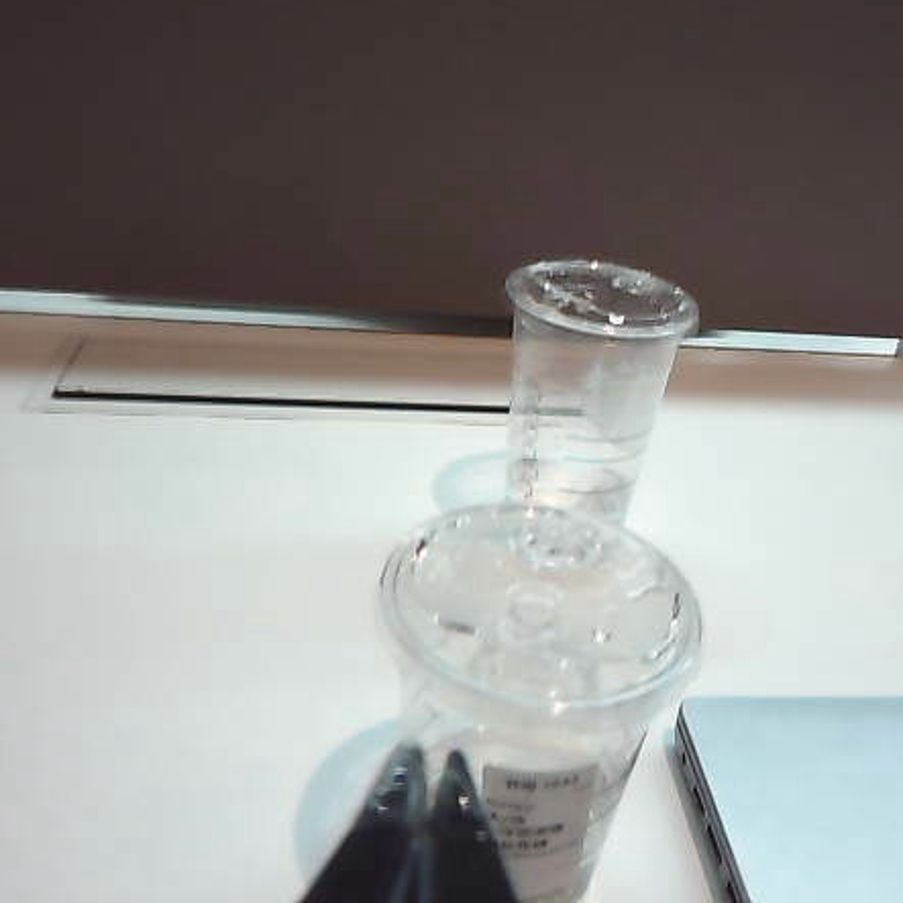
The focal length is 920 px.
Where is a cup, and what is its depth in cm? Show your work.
Position in the image: (543, 628)
Edges: (384, 619), (639, 747)
Apparent size = √((639 − 384)² + (747 − 619)²) = 285 px
True size ≈ 8.1 cm
Depth = focal length × true size ÷ apparent size = 920 × 8.1 ÷ 285 = 26.1 cm
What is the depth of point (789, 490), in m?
0.601
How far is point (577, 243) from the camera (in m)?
0.721
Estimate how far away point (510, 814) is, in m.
0.258
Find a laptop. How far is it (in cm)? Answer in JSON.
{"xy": [820, 800], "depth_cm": 34.7}
